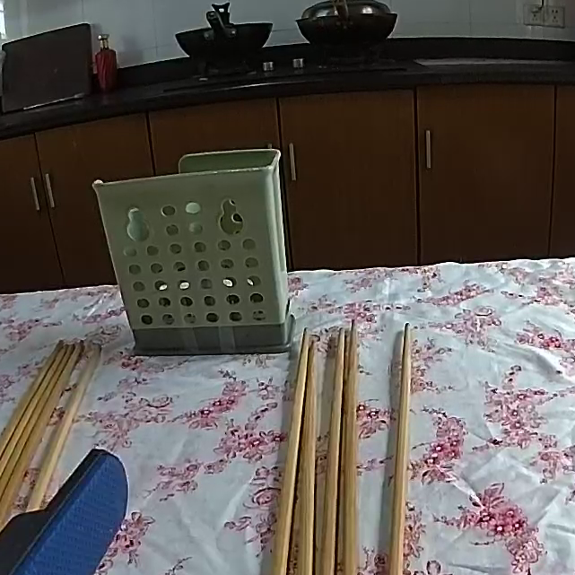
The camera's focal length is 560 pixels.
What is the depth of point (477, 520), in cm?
25.7
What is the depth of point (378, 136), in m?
1.501
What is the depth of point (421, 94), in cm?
145.7
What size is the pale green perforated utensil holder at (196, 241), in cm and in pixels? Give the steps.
Real size ≈ 15.5 cm
Edge pixels: (185, 155), (200, 353)
Apparent size = √((200 − 185)² + (353 − 155)²) = 199 px
